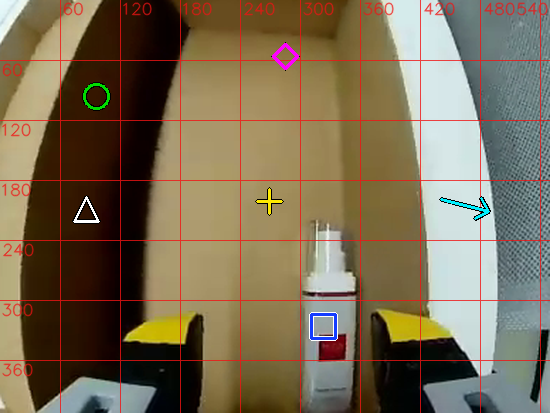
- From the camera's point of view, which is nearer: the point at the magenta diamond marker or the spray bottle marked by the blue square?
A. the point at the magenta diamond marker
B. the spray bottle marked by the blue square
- B
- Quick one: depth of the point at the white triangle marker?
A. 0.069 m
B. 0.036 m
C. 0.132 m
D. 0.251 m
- C
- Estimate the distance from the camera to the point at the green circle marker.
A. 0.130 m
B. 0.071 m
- A
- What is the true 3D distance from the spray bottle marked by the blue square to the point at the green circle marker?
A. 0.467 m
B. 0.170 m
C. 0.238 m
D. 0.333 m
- B
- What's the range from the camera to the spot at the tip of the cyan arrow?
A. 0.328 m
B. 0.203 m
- B
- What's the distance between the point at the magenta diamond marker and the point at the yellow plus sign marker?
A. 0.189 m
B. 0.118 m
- B
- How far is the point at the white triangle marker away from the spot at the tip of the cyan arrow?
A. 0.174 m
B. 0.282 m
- B
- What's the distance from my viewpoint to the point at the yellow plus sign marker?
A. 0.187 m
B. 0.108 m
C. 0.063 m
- A
